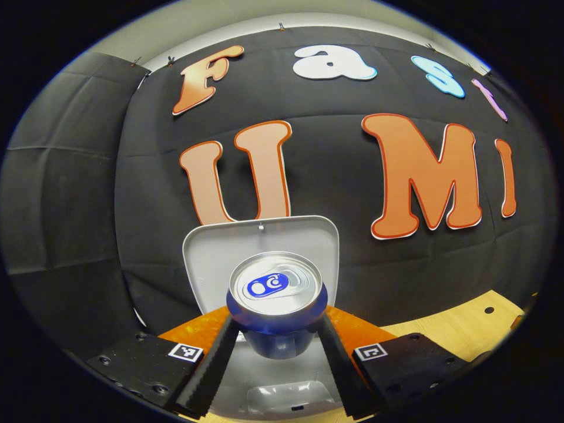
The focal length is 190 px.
Depth estimate for the can at (276, 299), please. 0.097 m
Of the point at (217, 211) and the point at (307, 248), which has the smaller depth? the point at (307, 248)
farther from camera: the point at (229, 202) than the point at (281, 299)? (yes/no) yes
Is the camera more than 0.044 m away from the point at (231, 310)? (yes/no) yes
i need the depth for the point at (223, 186) 0.459 m
